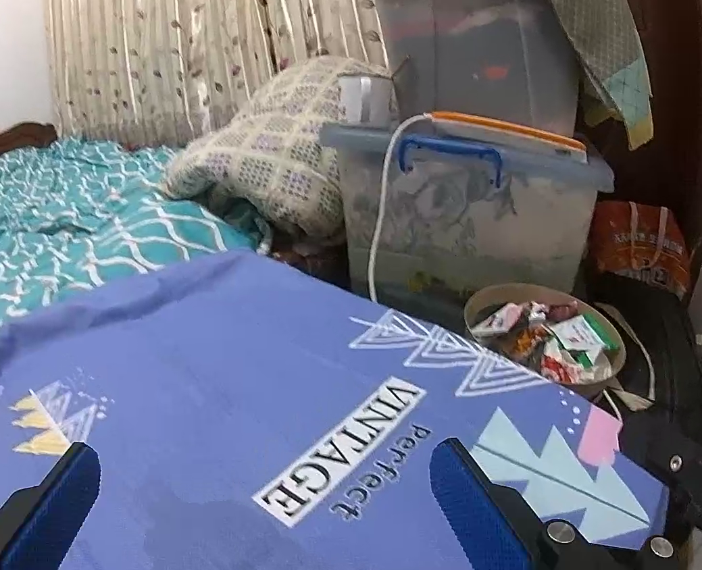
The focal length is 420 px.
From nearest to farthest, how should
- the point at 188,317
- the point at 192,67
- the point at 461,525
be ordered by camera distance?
the point at 461,525
the point at 188,317
the point at 192,67

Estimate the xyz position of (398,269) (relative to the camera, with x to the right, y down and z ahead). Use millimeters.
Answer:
(82, -27, 712)

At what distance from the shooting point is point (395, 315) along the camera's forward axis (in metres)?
0.469

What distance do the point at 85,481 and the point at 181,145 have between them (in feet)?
5.976

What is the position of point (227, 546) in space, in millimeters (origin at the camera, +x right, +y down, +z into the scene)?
(-71, 161, 211)

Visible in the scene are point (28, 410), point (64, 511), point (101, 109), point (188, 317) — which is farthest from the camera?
point (101, 109)

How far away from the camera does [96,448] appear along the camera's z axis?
276 mm

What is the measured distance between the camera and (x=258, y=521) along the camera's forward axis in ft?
0.754

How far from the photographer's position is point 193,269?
22.12 inches

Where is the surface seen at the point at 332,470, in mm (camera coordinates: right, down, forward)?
(-10, 130, 272)

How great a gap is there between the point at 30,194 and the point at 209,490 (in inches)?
68.25

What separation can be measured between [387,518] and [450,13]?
0.652m

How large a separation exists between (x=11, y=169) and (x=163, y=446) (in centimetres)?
205.1

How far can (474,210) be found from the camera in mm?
596

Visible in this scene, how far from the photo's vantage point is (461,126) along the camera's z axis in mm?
534

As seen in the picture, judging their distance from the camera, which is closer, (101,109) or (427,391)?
(427,391)

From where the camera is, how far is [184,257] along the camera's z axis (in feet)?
2.239

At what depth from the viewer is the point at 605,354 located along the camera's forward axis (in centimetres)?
43.6

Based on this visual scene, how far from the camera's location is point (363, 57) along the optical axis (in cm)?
119.3

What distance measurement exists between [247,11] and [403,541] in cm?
157.8

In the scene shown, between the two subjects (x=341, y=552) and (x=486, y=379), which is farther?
(x=486, y=379)

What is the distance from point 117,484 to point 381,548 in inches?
7.78

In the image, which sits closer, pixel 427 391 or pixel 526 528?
pixel 526 528
